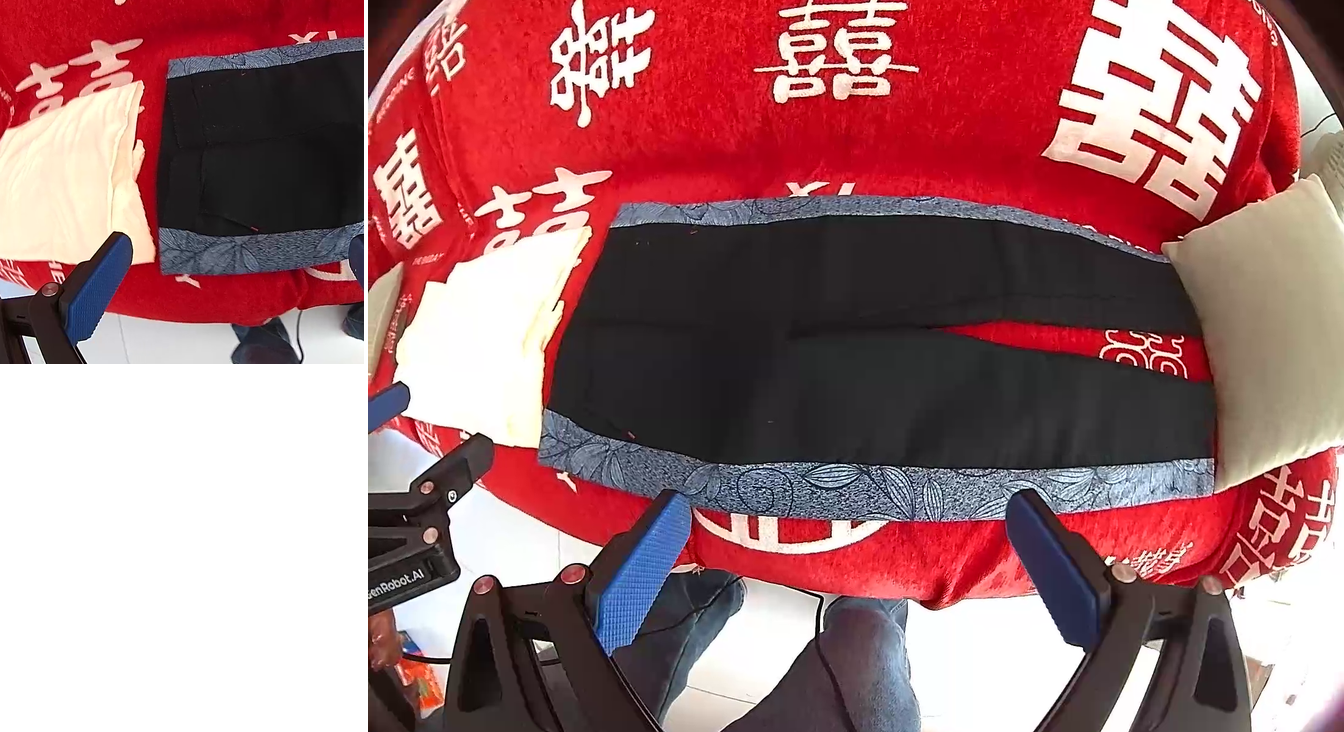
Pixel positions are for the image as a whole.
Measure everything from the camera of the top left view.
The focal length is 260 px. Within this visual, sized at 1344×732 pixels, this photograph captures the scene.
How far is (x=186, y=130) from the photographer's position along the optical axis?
387mm

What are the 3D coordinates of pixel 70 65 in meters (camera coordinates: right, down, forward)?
(-0.277, -0.261, 0.531)

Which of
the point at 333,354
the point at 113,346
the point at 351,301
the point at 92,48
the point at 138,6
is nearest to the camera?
the point at 351,301

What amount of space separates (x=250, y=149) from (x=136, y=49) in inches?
13.59

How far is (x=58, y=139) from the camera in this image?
48.4 cm

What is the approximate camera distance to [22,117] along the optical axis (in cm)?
59.6

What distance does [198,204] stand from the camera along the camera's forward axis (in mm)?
345

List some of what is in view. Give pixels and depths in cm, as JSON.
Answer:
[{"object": "folded cream garment", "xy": [59, 175], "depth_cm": 45.3}]

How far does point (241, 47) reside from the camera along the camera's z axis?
0.434m

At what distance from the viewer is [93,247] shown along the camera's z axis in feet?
1.283

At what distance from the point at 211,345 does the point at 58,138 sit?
0.795 m

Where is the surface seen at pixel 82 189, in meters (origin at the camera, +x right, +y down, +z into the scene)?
(-0.171, 0.015, 0.422)

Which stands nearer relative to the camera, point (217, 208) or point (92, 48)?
point (217, 208)

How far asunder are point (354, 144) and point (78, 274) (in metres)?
0.318

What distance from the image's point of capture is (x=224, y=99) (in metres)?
0.389

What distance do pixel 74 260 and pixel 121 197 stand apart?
0.144m

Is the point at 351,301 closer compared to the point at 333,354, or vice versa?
the point at 351,301

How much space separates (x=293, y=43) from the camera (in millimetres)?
401
